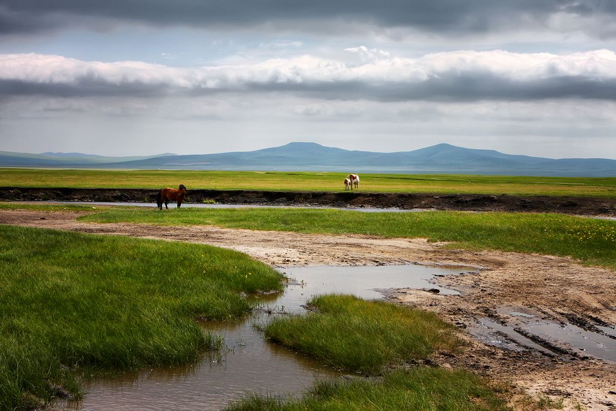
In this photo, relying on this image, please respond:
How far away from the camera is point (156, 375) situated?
958cm

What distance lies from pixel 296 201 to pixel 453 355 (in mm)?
40793

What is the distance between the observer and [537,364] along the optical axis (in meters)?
9.91

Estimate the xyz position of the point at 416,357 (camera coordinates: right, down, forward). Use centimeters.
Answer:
(211, 294, 1032)

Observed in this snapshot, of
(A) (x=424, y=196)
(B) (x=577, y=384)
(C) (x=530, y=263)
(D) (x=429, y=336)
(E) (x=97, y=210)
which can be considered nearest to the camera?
(B) (x=577, y=384)

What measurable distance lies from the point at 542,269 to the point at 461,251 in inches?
184

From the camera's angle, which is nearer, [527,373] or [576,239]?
[527,373]

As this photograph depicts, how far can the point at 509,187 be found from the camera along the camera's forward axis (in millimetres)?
69062

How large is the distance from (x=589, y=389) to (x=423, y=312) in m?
4.81

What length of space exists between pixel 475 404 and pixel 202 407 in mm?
4167

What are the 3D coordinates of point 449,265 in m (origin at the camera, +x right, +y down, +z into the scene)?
(5.56, 2.34, 20.91)

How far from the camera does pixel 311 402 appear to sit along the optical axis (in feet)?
26.3

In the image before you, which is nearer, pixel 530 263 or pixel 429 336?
pixel 429 336

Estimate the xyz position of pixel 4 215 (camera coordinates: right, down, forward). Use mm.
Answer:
(-19620, 661, 34406)

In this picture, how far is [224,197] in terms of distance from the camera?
53094mm

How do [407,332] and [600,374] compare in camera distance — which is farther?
[407,332]

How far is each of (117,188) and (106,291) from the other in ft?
158

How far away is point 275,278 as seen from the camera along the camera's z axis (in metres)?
16.7

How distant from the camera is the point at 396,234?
27.6 meters

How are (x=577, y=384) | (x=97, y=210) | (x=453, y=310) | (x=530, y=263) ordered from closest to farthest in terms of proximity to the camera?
(x=577, y=384) < (x=453, y=310) < (x=530, y=263) < (x=97, y=210)

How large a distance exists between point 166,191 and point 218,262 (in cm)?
2387

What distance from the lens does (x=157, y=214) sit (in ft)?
115

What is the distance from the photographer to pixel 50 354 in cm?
950
